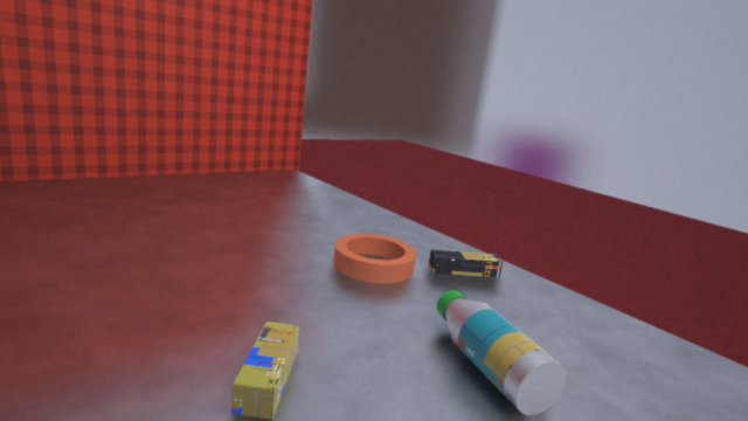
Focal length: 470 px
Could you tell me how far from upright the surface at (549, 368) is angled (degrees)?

1 degree

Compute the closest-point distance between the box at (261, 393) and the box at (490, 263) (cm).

24.7 centimetres

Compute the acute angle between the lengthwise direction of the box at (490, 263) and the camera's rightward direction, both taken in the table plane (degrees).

7 degrees

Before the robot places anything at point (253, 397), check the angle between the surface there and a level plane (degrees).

90 degrees

